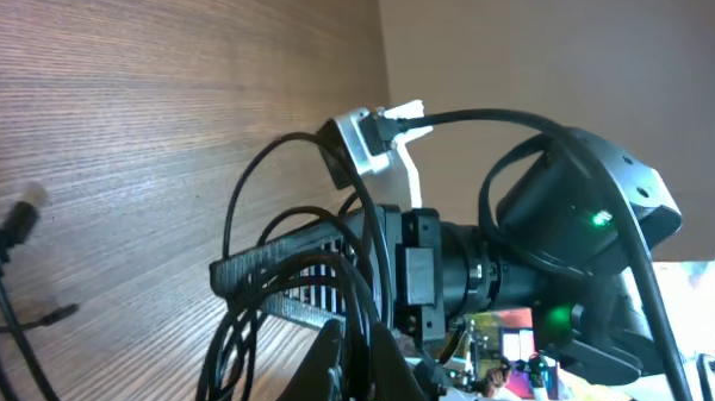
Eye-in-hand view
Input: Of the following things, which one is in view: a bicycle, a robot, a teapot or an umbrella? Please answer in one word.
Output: Robot
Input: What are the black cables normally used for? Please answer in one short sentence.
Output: They are normally used to carry electrical power or signals.
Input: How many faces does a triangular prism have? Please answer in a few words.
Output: Five faces
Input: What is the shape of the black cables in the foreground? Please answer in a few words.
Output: Long, thin and curved
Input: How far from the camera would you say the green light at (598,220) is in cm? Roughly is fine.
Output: 19
